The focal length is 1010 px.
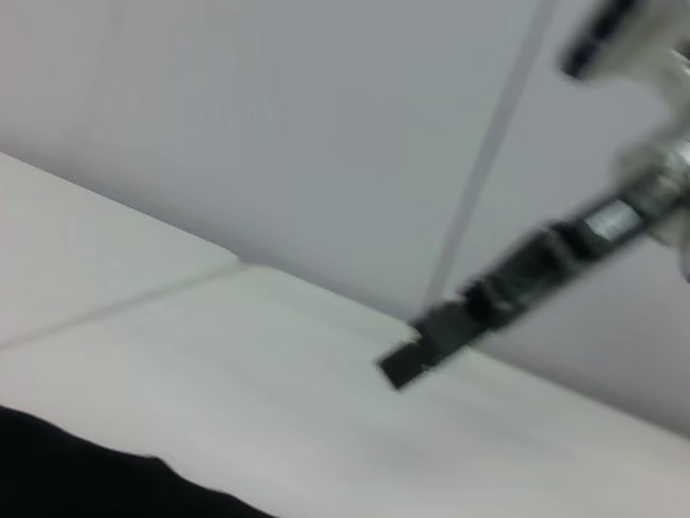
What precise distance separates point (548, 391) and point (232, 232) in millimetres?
316

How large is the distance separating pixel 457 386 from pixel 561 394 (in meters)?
0.108

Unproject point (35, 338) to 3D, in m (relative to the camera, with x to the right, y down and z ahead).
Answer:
(-0.188, 0.049, 0.607)

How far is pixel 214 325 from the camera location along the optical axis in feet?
2.376

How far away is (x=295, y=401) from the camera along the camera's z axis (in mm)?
642

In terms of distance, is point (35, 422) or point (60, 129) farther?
point (60, 129)

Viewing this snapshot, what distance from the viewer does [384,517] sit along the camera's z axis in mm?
538

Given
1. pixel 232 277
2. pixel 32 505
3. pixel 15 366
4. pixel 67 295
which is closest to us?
pixel 32 505

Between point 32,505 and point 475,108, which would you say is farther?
point 475,108

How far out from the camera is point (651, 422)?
2.756 feet

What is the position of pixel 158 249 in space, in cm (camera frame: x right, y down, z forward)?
(-15.9, -0.8, 85.2)

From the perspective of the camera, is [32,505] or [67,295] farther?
[67,295]

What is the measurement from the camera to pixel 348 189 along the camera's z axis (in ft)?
2.932

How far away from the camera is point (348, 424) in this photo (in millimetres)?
635

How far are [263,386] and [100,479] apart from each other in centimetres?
19.2

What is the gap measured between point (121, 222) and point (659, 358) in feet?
1.538

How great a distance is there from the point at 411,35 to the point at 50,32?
1.157 feet

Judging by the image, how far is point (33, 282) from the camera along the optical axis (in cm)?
69.0

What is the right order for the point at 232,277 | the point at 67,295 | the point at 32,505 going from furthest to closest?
the point at 232,277 > the point at 67,295 > the point at 32,505

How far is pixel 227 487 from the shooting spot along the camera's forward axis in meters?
0.513

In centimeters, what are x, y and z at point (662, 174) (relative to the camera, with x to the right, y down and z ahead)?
(15.4, -4.1, 50.2)

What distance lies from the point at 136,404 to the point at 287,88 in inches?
16.04

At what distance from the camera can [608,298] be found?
2.775 ft
